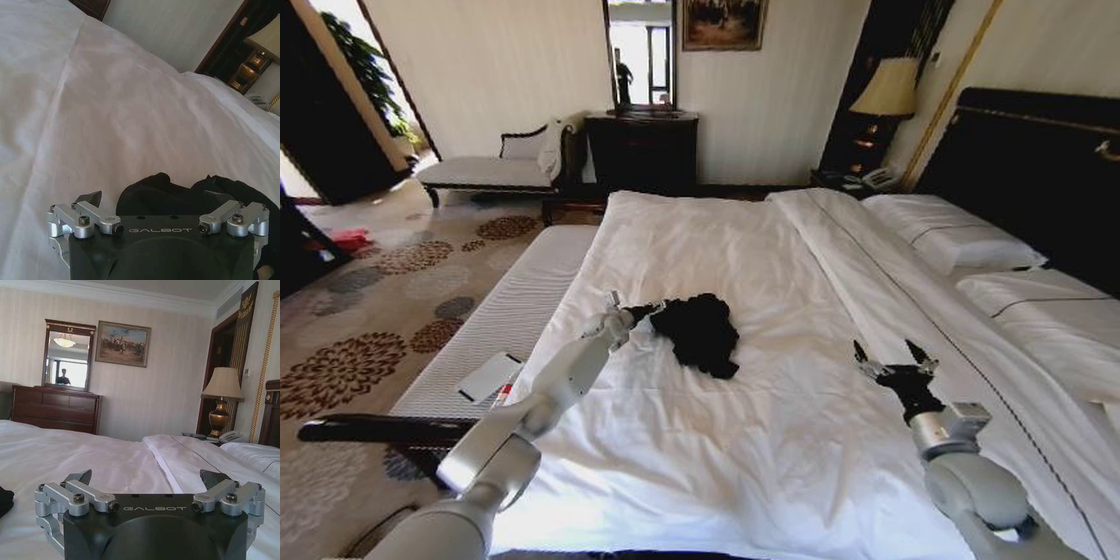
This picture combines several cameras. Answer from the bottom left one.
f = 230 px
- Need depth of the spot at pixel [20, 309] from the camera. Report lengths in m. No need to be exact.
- 3.33 m
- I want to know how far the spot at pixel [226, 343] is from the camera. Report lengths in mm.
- 3441 mm
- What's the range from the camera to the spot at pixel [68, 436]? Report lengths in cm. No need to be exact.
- 138 cm
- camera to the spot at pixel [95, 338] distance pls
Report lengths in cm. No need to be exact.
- 346 cm
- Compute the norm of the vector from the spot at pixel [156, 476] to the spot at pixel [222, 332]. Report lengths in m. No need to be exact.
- 3.00 m
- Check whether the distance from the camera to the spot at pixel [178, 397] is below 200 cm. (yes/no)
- no
